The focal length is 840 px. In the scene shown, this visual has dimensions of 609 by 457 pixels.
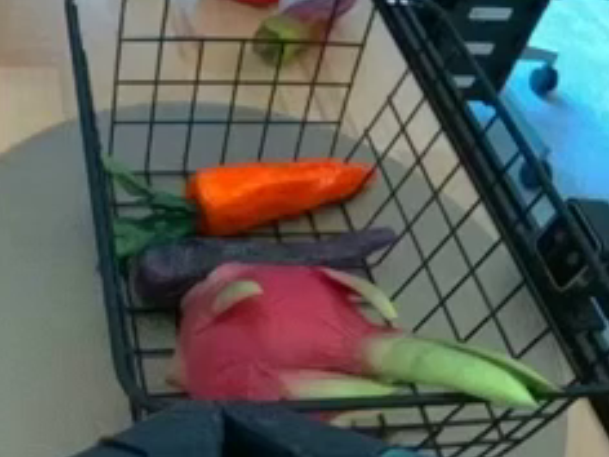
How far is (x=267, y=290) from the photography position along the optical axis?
37.3 centimetres

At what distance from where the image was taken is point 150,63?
62.7 centimetres

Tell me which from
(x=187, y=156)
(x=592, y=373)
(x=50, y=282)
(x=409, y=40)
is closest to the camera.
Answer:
(x=50, y=282)

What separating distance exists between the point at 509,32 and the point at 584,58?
1.658 meters

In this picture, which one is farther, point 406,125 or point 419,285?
point 406,125

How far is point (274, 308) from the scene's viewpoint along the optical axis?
0.366 metres

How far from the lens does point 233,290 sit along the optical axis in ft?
1.191

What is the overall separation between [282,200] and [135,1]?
0.261 meters

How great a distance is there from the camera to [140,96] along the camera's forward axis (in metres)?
0.598

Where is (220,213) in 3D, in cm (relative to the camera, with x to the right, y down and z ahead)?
(-5.0, -0.9, 49.3)

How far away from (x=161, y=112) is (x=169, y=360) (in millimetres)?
213

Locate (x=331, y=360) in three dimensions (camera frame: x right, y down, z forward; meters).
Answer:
(0.010, 0.055, 0.355)

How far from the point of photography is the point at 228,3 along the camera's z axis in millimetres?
705

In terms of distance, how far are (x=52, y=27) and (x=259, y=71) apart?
16.2cm

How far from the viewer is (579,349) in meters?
0.532

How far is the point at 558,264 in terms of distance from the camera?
54.8cm

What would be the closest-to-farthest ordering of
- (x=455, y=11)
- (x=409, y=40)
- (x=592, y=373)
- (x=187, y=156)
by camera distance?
1. (x=592, y=373)
2. (x=187, y=156)
3. (x=409, y=40)
4. (x=455, y=11)

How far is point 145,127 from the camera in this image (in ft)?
1.893

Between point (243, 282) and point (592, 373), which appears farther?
point (592, 373)

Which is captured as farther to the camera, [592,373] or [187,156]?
[187,156]

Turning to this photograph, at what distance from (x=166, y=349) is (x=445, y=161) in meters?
0.280

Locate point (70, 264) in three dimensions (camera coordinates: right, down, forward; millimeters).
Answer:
(-137, 21, 475)

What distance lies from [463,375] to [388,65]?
1.404ft
